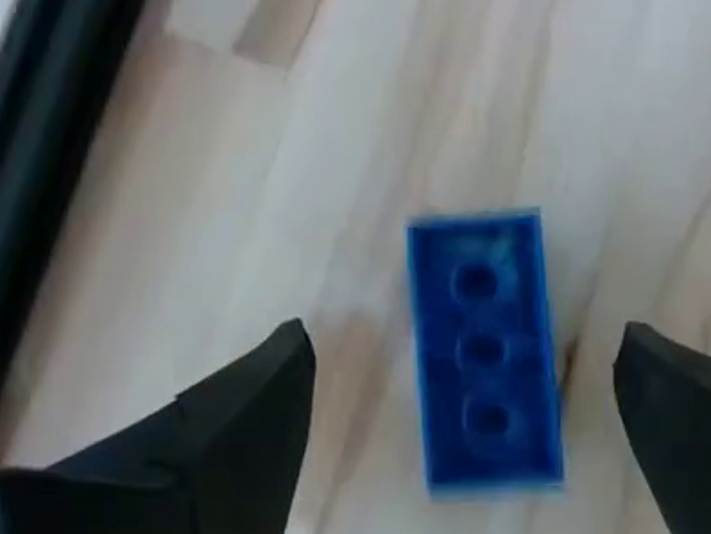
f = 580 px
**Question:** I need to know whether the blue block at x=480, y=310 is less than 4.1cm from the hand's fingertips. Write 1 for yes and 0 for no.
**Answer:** 1

